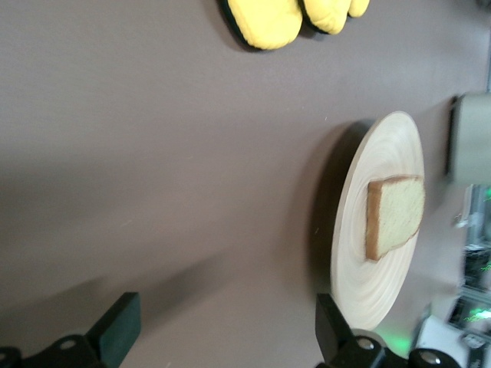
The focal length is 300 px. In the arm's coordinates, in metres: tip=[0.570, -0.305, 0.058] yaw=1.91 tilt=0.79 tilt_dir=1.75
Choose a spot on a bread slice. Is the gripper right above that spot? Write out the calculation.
Bread slice: at (396, 197)
Spot straight below the gripper: (177, 269)
Offset right in the picture ~ 0.288 m
Offset up in the picture ~ 0.003 m
Picture right, in the arm's axes = (cos(yaw), sin(yaw)) = (cos(1.91), sin(1.91)) = (-0.333, 0.943)
Picture up, in the arm's axes = (-sin(yaw), cos(yaw)) = (-0.943, -0.333)
Move = offset right * picture right + offset up * picture up = 0.288 * (-0.333, 0.943) + 0.003 * (-0.943, -0.333) = (-0.099, 0.271) m
Target = tip + move = (0.570, -0.305) + (-0.099, 0.271) = (0.471, -0.034) m
Length of the move = sqrt((-0.099)**2 + 0.271**2) = 0.289 m
Lined up (within 0.02 m)? 0.289 >= 0.02, so no
